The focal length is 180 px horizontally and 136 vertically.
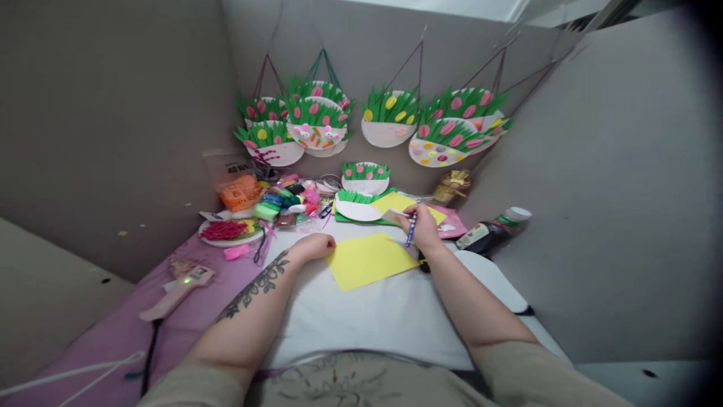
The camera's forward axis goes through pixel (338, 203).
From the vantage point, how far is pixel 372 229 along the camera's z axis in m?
0.559

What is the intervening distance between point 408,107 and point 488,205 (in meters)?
0.451

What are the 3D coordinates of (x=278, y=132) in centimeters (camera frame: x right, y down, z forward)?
(-17.9, -27.9, 52.6)

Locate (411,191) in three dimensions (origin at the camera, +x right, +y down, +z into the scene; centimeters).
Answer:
(28.6, -6.4, 69.1)

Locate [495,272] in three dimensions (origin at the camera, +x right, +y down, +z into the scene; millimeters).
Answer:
(387, 225, 437)

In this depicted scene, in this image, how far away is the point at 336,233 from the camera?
555 mm

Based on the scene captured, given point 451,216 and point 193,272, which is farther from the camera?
point 451,216

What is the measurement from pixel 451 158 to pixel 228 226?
658 mm

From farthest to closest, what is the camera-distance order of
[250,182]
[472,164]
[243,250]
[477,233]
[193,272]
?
[472,164] > [250,182] > [477,233] > [243,250] > [193,272]

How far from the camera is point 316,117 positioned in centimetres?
49.8

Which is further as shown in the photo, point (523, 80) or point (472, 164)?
point (472, 164)

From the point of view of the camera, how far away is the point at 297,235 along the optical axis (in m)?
0.495

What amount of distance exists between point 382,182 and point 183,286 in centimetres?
62.4

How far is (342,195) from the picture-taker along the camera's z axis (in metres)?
0.619

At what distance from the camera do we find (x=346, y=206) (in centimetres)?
57.0

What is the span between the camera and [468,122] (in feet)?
1.529

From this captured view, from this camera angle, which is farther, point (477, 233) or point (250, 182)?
point (250, 182)

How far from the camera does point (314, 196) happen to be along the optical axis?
21.98 inches

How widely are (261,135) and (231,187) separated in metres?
0.214

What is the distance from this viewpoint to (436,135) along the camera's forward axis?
498 mm

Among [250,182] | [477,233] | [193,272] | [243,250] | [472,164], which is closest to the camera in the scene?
[193,272]

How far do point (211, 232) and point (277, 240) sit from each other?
0.487 feet

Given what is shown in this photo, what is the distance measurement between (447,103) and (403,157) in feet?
0.727
